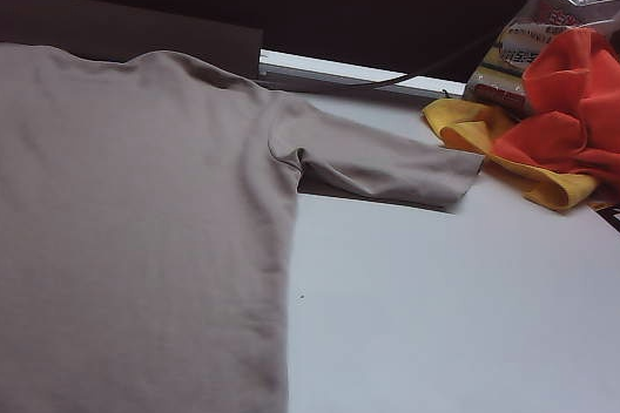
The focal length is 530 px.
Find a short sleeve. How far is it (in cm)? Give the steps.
Pixel: (362, 160)
Edge pixels: (271, 128), (466, 189)
Span in pixels = √((466 − 271)² + (189 − 128)²) = 204 px
Physical span ≈ 21.2 cm
Depth = focal length × physical span ÷ span in pixels = 530 × 21.2 ÷ 204 = 55.1 cm
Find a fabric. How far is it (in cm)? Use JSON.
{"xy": [466, 124], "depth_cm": 63.2}
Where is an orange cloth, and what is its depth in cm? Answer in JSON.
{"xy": [590, 129], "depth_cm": 56.9}
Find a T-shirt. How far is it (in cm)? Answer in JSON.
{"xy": [109, 203], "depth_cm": 39.5}
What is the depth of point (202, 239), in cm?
37.8
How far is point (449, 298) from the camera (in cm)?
37.5
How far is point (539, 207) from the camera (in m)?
0.54
